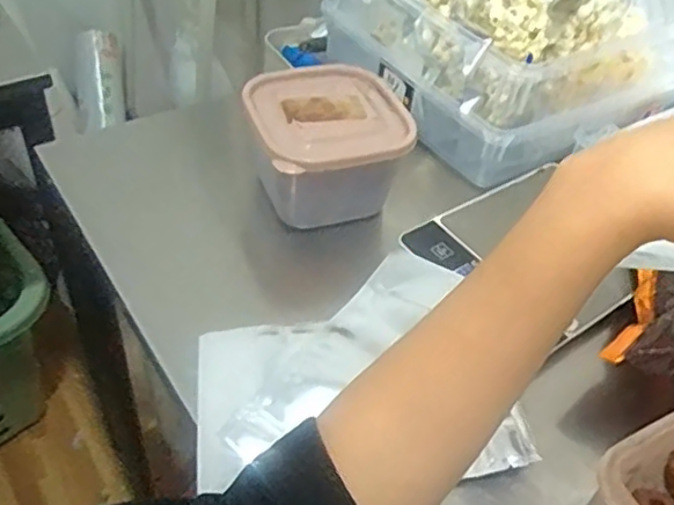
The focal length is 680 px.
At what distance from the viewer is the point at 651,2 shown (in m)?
0.682

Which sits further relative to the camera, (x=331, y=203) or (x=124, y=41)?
(x=124, y=41)

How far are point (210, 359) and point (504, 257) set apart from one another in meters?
0.248

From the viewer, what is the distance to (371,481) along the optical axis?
0.969 feet

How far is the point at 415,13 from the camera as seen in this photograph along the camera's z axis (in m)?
0.619

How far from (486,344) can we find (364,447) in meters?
0.072

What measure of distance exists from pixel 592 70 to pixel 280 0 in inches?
44.04

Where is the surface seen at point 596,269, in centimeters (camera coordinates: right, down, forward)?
(9.9, 0.6, 25.8)

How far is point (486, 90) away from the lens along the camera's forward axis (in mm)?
590

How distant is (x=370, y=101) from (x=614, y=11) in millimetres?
213

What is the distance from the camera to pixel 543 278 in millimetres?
259

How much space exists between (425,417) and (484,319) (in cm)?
5.1

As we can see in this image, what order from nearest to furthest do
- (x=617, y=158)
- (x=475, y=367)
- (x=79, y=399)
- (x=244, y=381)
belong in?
(x=617, y=158) → (x=475, y=367) → (x=244, y=381) → (x=79, y=399)

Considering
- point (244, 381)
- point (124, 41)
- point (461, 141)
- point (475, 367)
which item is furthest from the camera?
point (124, 41)

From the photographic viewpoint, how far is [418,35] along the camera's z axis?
62.8 centimetres

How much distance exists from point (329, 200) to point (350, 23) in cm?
26.5

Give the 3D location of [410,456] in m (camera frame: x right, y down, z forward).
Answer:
(0.032, 0.089, 0.293)

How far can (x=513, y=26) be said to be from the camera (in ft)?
1.850

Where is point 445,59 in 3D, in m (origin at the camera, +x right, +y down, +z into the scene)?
(0.099, -0.177, 0.621)

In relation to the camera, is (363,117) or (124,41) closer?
(363,117)

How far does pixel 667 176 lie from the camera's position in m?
0.239

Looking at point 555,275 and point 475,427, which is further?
point 475,427

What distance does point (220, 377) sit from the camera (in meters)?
0.447
